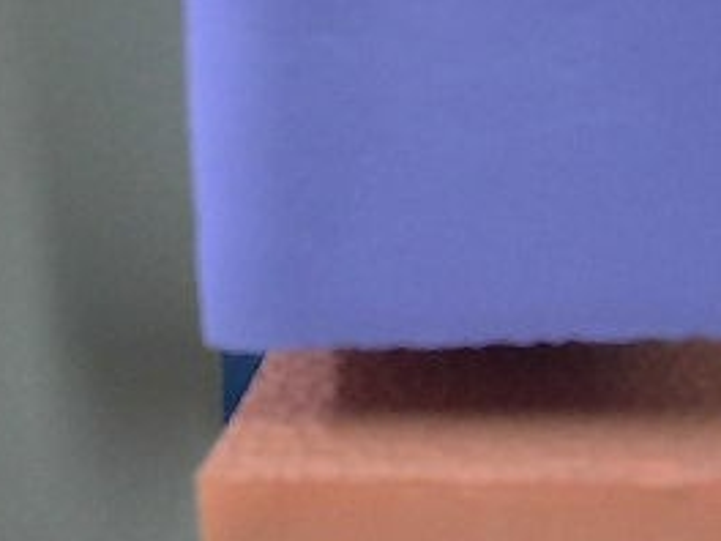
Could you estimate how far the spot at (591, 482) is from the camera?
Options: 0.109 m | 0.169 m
0.109 m
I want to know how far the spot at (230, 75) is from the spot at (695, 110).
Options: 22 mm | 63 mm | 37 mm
37 mm
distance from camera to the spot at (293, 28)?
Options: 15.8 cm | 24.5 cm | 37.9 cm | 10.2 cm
10.2 cm
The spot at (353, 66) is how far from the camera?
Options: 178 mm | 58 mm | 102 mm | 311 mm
102 mm
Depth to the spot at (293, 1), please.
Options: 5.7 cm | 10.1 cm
10.1 cm
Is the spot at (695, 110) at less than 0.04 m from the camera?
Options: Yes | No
No
